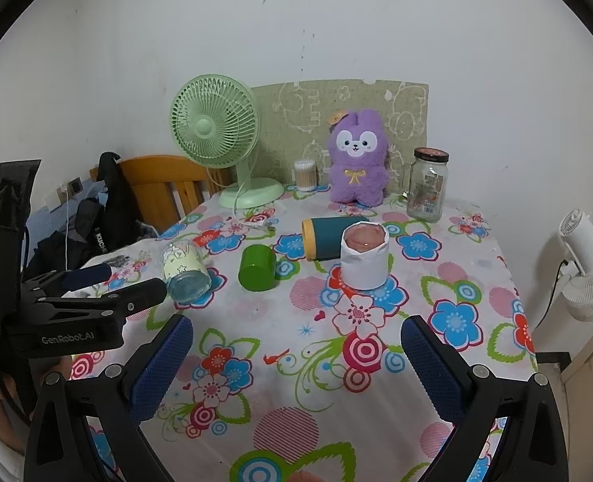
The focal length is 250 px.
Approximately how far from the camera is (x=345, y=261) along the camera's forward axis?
32.7 centimetres

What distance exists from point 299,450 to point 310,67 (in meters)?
0.710

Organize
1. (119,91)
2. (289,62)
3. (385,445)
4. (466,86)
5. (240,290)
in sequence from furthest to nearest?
(119,91), (289,62), (466,86), (240,290), (385,445)

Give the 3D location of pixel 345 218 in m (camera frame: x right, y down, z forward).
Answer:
(0.079, -0.037, 0.397)

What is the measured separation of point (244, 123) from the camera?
18.15 inches

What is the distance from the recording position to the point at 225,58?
561mm

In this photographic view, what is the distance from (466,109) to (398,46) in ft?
0.710

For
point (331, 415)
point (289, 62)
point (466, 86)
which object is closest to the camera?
point (331, 415)

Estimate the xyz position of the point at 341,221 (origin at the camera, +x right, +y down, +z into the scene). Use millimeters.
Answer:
(71, -31, 389)

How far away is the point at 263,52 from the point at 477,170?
63.0cm

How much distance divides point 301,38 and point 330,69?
4.53 inches

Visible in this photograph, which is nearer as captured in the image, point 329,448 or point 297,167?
point 329,448

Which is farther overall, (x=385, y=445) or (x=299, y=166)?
(x=299, y=166)

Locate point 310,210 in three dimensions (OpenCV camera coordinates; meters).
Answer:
(0.031, -0.067, 0.553)

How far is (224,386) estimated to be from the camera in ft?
0.747

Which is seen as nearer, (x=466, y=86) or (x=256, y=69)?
(x=466, y=86)

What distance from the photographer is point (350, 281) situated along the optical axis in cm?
33.4

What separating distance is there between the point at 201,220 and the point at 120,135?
76.8 centimetres

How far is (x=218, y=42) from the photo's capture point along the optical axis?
53.6 cm

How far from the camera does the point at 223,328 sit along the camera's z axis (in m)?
0.299

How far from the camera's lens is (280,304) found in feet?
1.079

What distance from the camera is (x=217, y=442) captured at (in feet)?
0.565

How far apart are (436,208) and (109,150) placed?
1.358 m
